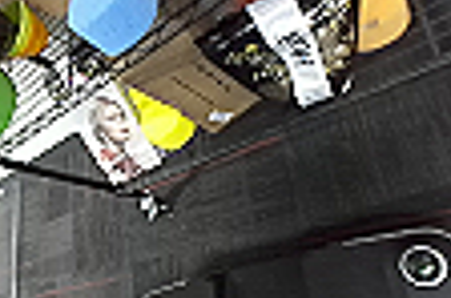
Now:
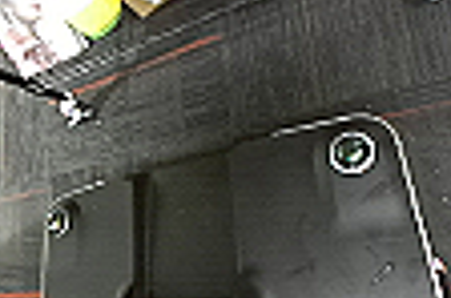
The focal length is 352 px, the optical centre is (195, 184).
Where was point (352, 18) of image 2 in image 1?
[408, 118]
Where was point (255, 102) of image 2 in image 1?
[321, 196]
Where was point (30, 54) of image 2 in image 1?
[118, 166]
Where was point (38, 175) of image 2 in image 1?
[120, 262]
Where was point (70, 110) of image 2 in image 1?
[149, 206]
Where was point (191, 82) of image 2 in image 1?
[258, 177]
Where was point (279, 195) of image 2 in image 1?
out of view
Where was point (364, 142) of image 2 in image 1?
[435, 258]
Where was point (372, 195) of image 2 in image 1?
out of view
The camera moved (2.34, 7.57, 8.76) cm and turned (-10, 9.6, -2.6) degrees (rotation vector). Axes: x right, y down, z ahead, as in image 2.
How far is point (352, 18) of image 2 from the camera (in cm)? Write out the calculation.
Same point in image 1: (408, 118)
Lens distortion: small
Corrected for the turn = (408, 118) rotated by (10, -9.6, 2.6) degrees = (345, 68)
Disparity in y = 68 - 18 = 50 px
Pixels from centre = 68 - 184 = -116 px
Depth = (focal length * move down - pixels from centre * move ahead) / disparity = (352 * 7.57 - (-116) * 8.76) / 50 = (2664.64 - (-1016.16)) / 50 = 3680.8 / 50 = 73.6 cm
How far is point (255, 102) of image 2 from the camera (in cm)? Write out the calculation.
Same point in image 1: (321, 196)
Lens distortion: small
Corrected for the turn = (321, 196) rotated by (10, -9.6, 2.6) degrees = (259, 139)
Disparity in y = 139 - 102 = 37 px
Pixels from centre = 139 - 184 = -45 px
Depth = (focal length * move down - pixels from centre * move ahead) / disparity = (352 * 7.57 - (-45) * 8.76) / 37 = (2664.64 - (-394.2)) / 37 = 3058.84 / 37 = 82.7 cm
